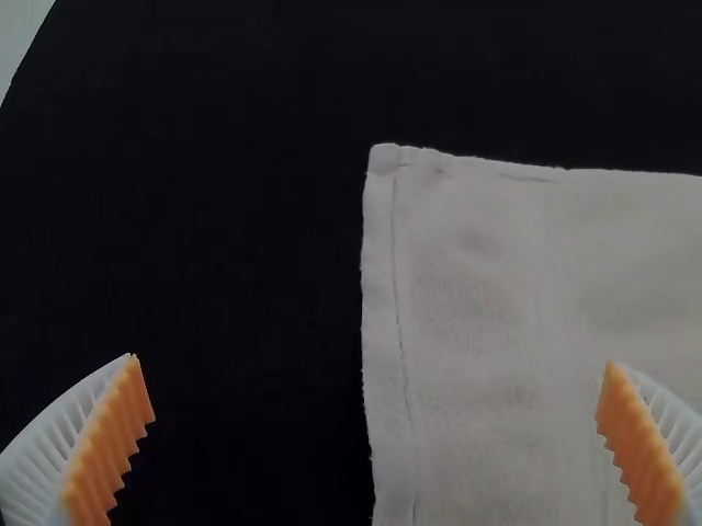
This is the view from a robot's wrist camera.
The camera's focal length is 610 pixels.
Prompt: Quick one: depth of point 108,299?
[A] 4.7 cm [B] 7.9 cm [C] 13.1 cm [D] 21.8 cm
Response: [D]

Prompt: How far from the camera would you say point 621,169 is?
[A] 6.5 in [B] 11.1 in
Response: [B]

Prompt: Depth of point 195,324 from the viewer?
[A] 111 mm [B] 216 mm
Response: [B]

